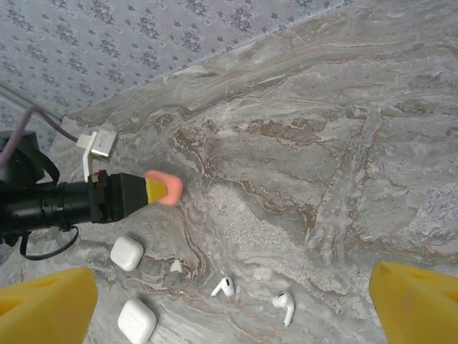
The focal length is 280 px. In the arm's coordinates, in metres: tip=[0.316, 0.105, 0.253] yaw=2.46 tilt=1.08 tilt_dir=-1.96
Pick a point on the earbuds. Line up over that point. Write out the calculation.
Earbuds: at (223, 287)
Spot straight below the gripper: (350, 319)
Offset right in the image ≈ -0.136 m
Offset up in the image ≈ 0.039 m
Image right, in the arm's axes = (cos(yaw), sin(yaw)) = (cos(2.46), sin(2.46)) = (-0.777, 0.630)
Image up, in the arm's axes = (-sin(yaw), cos(yaw)) = (-0.630, -0.777)
Move = offset right * image right + offset up * image up = -0.136 * (-0.777, 0.630) + 0.039 * (-0.630, -0.777) = (0.081, -0.116) m
Target = tip + move = (0.316, 0.105) + (0.081, -0.116) = (0.397, -0.011) m
Length of the move = sqrt(0.081^2 + (-0.116)^2) = 0.141 m
Lined up before moving (within 0.02 m)? 0.141 >= 0.02, so no
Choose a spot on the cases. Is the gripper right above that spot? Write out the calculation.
Cases: at (127, 253)
Spot straight below the gripper: (350, 319)
Offset right in the image ≈ -0.304 m
Offset up in the image ≈ 0.100 m
Image right, in the arm's axes = (cos(yaw), sin(yaw)) = (cos(2.46), sin(2.46)) = (-0.777, 0.630)
Image up, in the arm's axes = (-sin(yaw), cos(yaw)) = (-0.630, -0.777)
Move = offset right * image right + offset up * image up = -0.304 * (-0.777, 0.630) + 0.100 * (-0.630, -0.777) = (0.173, -0.269) m
Target = tip + move = (0.316, 0.105) + (0.173, -0.269) = (0.489, -0.164) m
Length of the move = sqrt(0.173^2 + (-0.269)^2) = 0.320 m
Lined up (within 0.02 m)? 0.320 >= 0.02, so no
